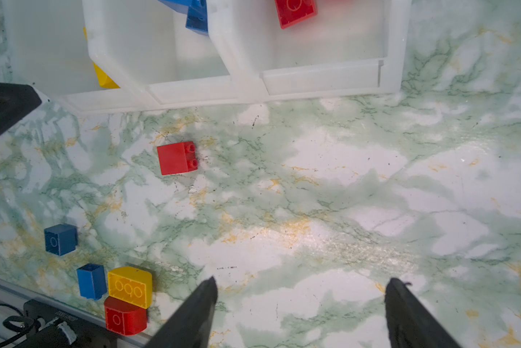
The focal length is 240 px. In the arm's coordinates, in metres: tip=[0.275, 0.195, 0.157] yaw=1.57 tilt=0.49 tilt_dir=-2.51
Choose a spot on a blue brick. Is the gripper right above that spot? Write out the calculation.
Blue brick: at (61, 234)
Going straight down, the gripper lands at: (339, 198)
Error right in the picture ~ -0.386 m
Error up in the picture ~ -0.073 m
Picture right, in the arm's axes = (cos(yaw), sin(yaw)) = (cos(1.57), sin(1.57)) = (0.001, 1.000)
Picture up, in the arm's axes = (-sin(yaw), cos(yaw)) = (-1.000, 0.001)
Move = error right * picture right + error up * picture up = -0.386 * (0.001, 1.000) + (-0.073) * (-1.000, 0.001) = (0.073, -0.386) m
Target = tip + move = (0.275, 0.195) + (0.073, -0.386) = (0.348, -0.191) m
Distance to move = sqrt(0.073**2 + (-0.386)**2) = 0.393 m
Lined up (within 0.02 m)? 0.393 >= 0.02, so no
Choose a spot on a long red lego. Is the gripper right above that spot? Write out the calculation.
Long red lego: at (176, 160)
Going straight down, the gripper lands at: (339, 198)
Error right in the picture ~ -0.178 m
Error up in the picture ~ 0.031 m
Picture right, in the arm's axes = (cos(yaw), sin(yaw)) = (cos(1.57), sin(1.57)) = (0.001, 1.000)
Picture up, in the arm's axes = (-sin(yaw), cos(yaw)) = (-1.000, 0.001)
Move = error right * picture right + error up * picture up = -0.178 * (0.001, 1.000) + 0.031 * (-1.000, 0.001) = (-0.031, -0.178) m
Target = tip + move = (0.275, 0.195) + (-0.031, -0.178) = (0.244, 0.017) m
Distance to move = sqrt((-0.031)**2 + (-0.178)**2) = 0.181 m
Lined up (within 0.02 m)? 0.181 >= 0.02, so no
